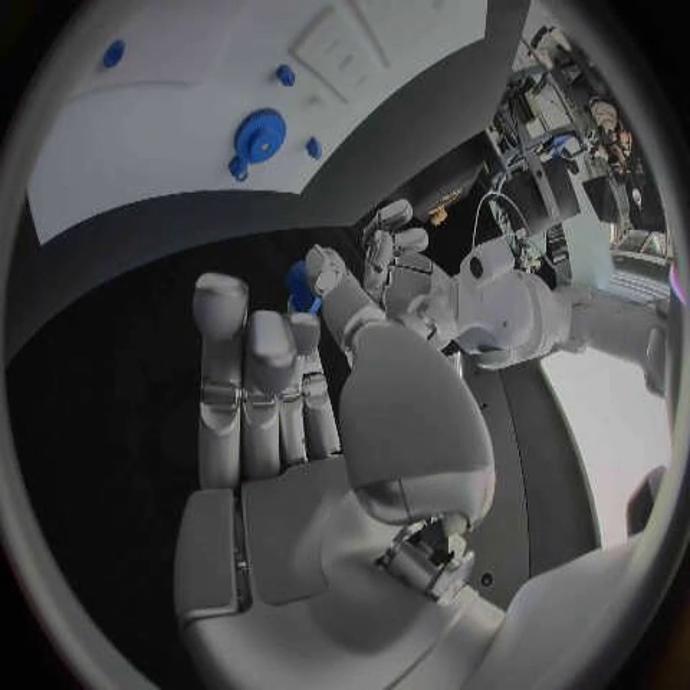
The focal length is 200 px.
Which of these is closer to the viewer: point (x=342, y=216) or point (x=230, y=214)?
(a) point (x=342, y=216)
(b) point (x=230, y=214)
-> b
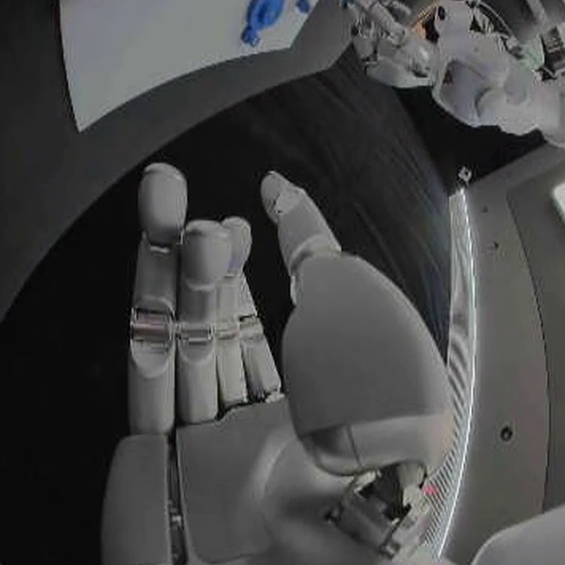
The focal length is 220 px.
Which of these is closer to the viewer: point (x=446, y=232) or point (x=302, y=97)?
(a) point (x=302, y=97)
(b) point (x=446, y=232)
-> a
